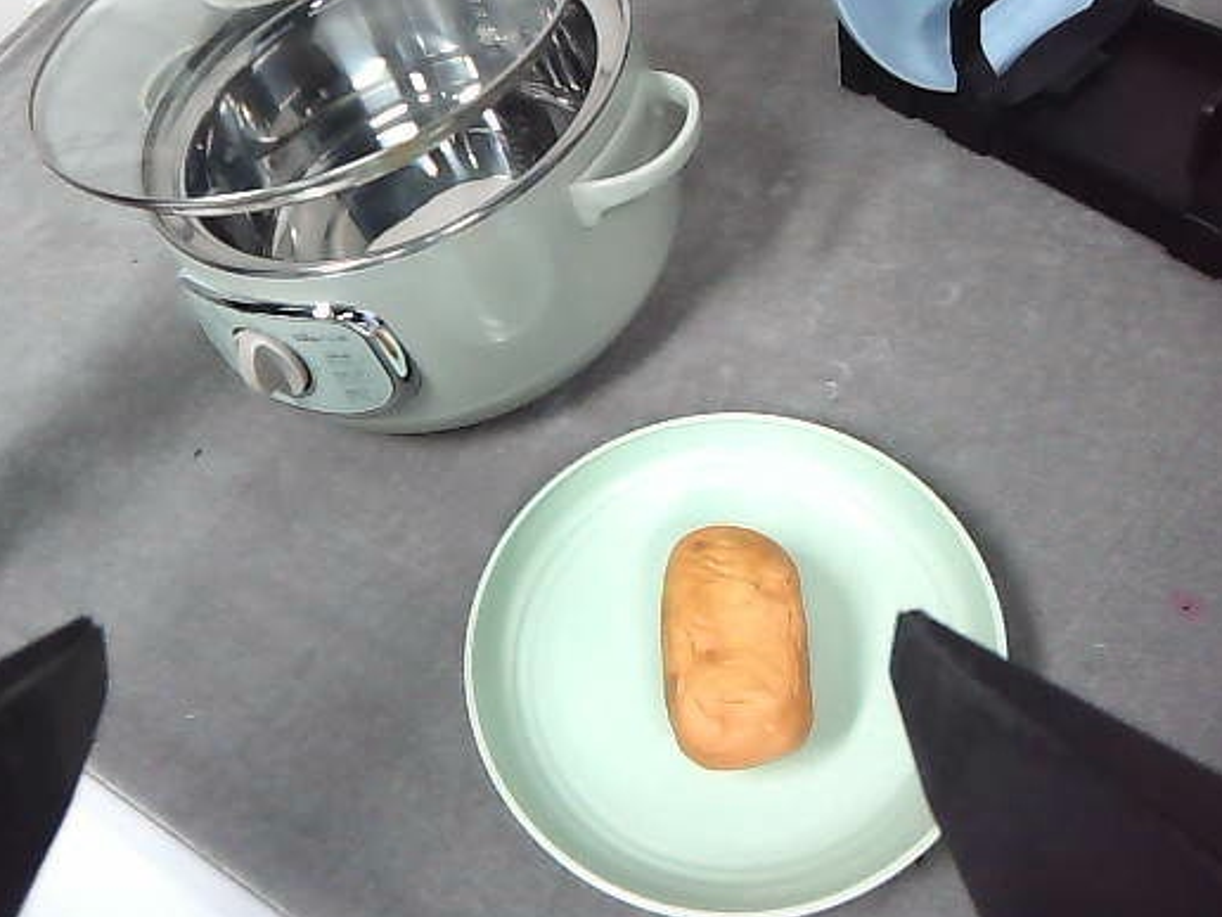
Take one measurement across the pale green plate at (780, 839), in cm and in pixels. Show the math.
Physical size ~ 19.7 cm
Opposite edges: (638, 902), (812, 424)
Size in pixels = sqrt((812 - 638)**2 + (902 - 424)**2) = 509 px
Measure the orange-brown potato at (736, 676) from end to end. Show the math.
Physical size ~ 8.6 cm
Opposite edges: (726, 528), (743, 766)
Size in pixels = sqrt((743 - 726)**2 + (766 - 528)**2) = 239 px
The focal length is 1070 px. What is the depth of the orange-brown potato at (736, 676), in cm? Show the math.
Depth = focal length * physical size / size in pixels = 1070 * 8.6 / 239 = 38.5 cm
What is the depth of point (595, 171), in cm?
43.8
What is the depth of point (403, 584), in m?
0.488
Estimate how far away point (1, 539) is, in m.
0.581
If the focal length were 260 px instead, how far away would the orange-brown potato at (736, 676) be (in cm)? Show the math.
Depth = focal length * physical size / size in pixels = 260 * 8.6 / 239 = 9.4 cm
